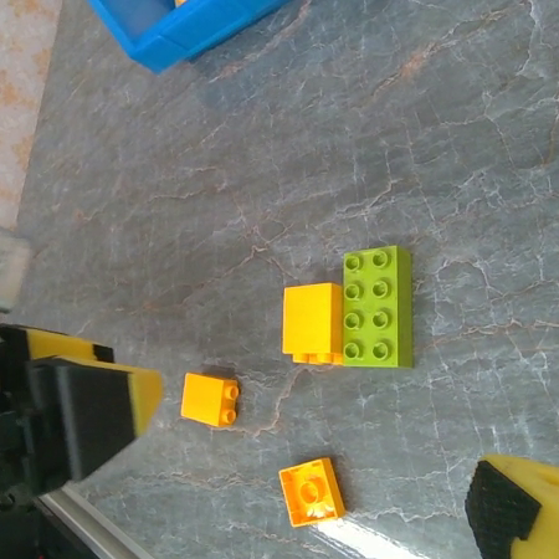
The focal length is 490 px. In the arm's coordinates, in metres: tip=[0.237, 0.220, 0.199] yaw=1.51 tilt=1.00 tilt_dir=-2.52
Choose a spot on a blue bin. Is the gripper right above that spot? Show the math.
Blue bin: at (159, 34)
Going straight down, the gripper lands at: (511, 443)
Offset right in the image: about -0.190 m
Offset up in the image: about 0.305 m
Image right, in the arm's axes = (cos(yaw), sin(yaw)) = (cos(1.51), sin(1.51)) = (0.061, 0.998)
Image up, in the arm's axes = (-sin(yaw), cos(yaw)) = (-0.998, 0.061)
Move = offset right * image right + offset up * image up = -0.190 * (0.061, 0.998) + 0.305 * (-0.998, 0.061) = (-0.316, -0.171) m
Target = tip + move = (0.237, 0.220) + (-0.316, -0.171) = (-0.079, 0.049) m
Distance to move = sqrt((-0.316)^2 + (-0.171)^2) = 0.359 m
Lined up (within 0.02 m)? 0.359 >= 0.02, so no
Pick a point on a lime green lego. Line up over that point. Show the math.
Lime green lego: at (377, 278)
Going straight down, the gripper lands at: (511, 443)
Offset right in the image: about -0.048 m
Offset up in the image: about 0.083 m
Image right, in the arm's axes = (cos(yaw), sin(yaw)) = (cos(1.51), sin(1.51)) = (0.061, 0.998)
Image up, in the arm's axes = (-sin(yaw), cos(yaw)) = (-0.998, 0.061)
Move = offset right * image right + offset up * image up = -0.048 * (0.061, 0.998) + 0.083 * (-0.998, 0.061) = (-0.086, -0.043) m
Target = tip + move = (0.237, 0.220) + (-0.086, -0.043) = (0.151, 0.177) m
Distance to move = sqrt((-0.086)^2 + (-0.043)^2) = 0.096 m
Lined up before the move (within 0.02 m)? 0.096 >= 0.02, so no
